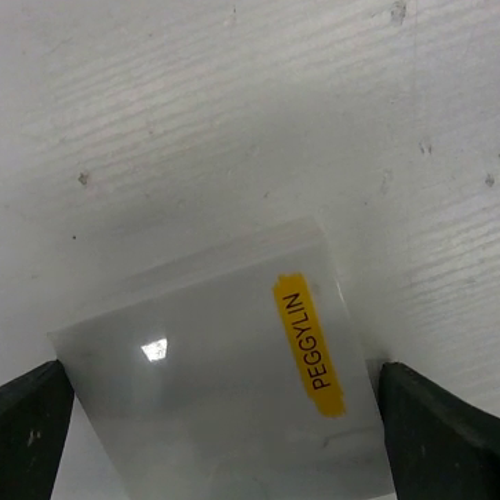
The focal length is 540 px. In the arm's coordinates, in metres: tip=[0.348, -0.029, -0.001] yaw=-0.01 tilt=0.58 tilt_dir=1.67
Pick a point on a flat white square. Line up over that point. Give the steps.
Flat white square: pixel (214, 400)
Going straight down, the gripper lands at: (223, 376)
Error right in the picture: about -0.001 m
Error up in the picture: about -0.003 m
Picture right, in the arm's axes = (cos(yaw), sin(yaw)) = (cos(-0.01), sin(-0.01)) = (1.000, -0.010)
Picture up, in the arm's axes = (-sin(yaw), cos(yaw)) = (0.010, 1.000)
Move = error right * picture right + error up * picture up = -0.001 * (1.000, -0.010) + (-0.003) * (0.010, 1.000) = (-0.001, -0.003) m
Target = tip + move = (0.348, -0.029) + (-0.001, -0.003) = (0.347, -0.032) m
Length of the move = sqrt((-0.001)^2 + (-0.003)^2) = 0.003 m
Already lined up (within 0.02 m)? 0.003 < 0.02, so yes
